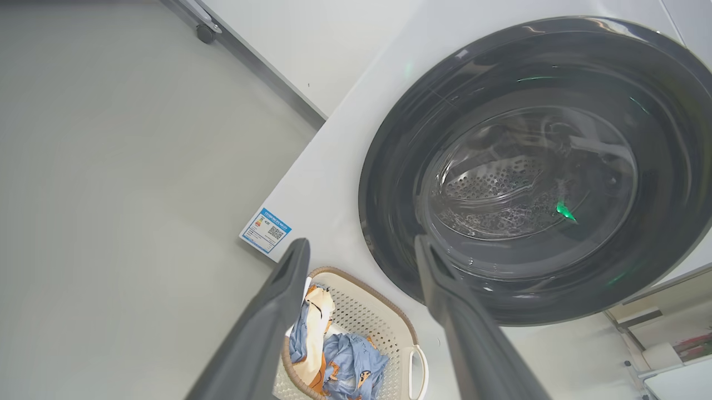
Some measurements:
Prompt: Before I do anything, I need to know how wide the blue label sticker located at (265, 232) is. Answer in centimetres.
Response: Best guess: 6.4cm.

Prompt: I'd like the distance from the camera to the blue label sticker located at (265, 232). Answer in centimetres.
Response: Estimated at 53.3cm.

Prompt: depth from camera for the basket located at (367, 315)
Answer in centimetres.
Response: The depth is 59.3cm.

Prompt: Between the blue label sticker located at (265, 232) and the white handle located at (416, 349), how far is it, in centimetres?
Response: Just about 38.3cm.

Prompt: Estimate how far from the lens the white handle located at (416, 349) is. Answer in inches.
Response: Maybe 21.7in.

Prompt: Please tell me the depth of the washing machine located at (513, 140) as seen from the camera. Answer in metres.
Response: Looks like 0.396m.

